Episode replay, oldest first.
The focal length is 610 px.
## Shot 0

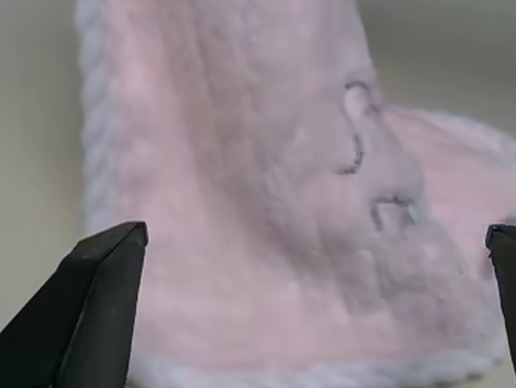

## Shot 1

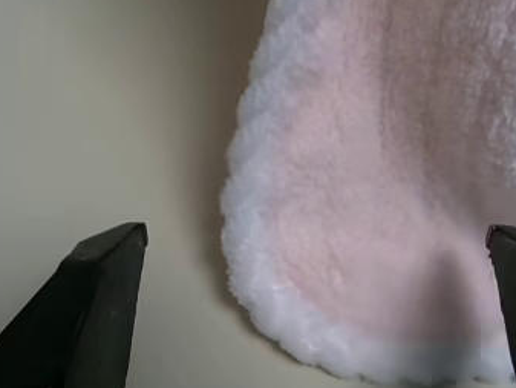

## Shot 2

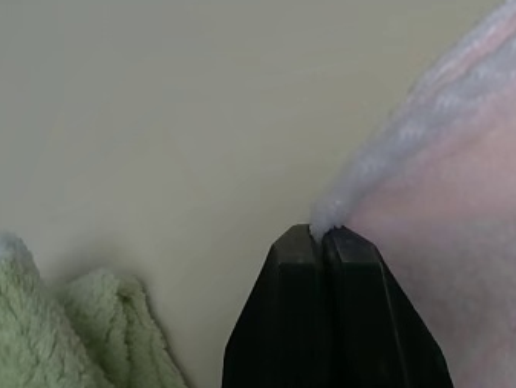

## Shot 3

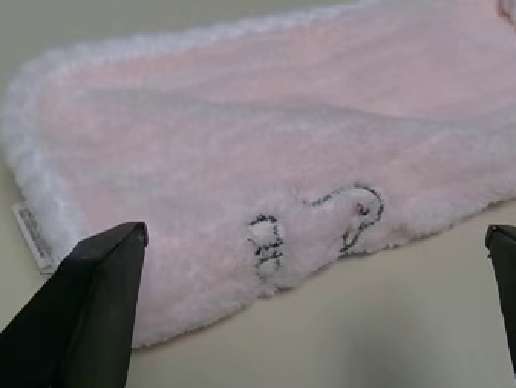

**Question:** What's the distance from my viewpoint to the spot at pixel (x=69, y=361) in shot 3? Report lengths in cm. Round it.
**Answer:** 8

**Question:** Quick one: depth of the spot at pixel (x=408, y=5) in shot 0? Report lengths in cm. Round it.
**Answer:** 34

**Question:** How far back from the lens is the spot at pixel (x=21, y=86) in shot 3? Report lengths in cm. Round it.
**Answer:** 18

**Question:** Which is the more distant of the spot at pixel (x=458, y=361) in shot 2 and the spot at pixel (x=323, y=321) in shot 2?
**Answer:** spot at pixel (x=458, y=361) in shot 2

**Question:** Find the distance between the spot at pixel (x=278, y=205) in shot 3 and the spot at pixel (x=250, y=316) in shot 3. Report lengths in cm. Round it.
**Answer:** 3

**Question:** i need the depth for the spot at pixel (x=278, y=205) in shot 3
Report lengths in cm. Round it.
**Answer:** 17

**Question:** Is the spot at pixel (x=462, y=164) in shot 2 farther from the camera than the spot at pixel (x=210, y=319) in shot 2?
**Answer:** no

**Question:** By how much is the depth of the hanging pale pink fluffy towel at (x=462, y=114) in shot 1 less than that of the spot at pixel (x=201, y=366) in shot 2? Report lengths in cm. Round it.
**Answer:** 5

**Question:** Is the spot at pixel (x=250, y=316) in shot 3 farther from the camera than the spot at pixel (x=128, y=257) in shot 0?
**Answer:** yes

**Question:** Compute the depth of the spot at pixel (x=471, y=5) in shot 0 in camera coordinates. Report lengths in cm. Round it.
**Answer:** 34

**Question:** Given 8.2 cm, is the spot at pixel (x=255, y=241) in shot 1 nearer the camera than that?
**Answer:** no

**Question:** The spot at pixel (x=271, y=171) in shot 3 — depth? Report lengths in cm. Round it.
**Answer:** 18

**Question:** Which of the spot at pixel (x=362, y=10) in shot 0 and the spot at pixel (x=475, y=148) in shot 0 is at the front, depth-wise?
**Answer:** spot at pixel (x=475, y=148) in shot 0

